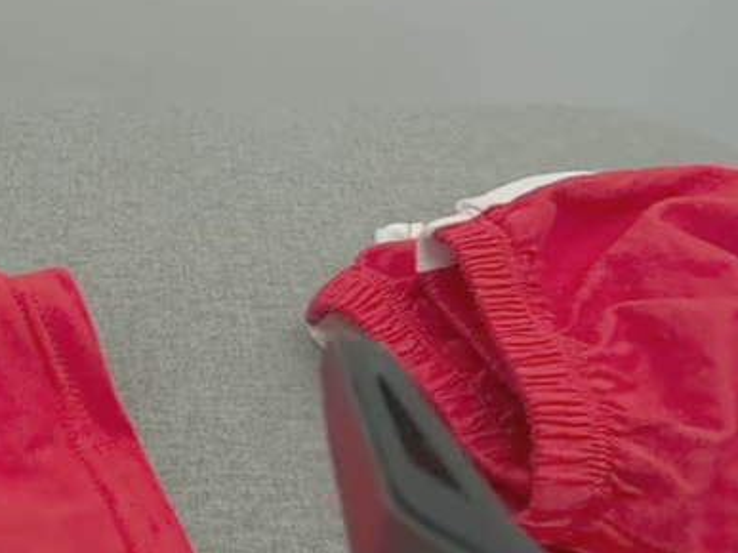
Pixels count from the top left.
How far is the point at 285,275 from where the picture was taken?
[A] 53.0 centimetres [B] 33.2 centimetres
[B] 33.2 centimetres
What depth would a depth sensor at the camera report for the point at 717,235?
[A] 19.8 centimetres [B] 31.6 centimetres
[B] 31.6 centimetres
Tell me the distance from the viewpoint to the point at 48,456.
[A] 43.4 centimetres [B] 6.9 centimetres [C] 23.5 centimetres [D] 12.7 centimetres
[C] 23.5 centimetres
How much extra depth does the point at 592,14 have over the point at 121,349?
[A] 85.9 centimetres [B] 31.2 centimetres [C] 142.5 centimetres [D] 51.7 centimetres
[D] 51.7 centimetres
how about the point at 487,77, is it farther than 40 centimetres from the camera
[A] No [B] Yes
[B] Yes
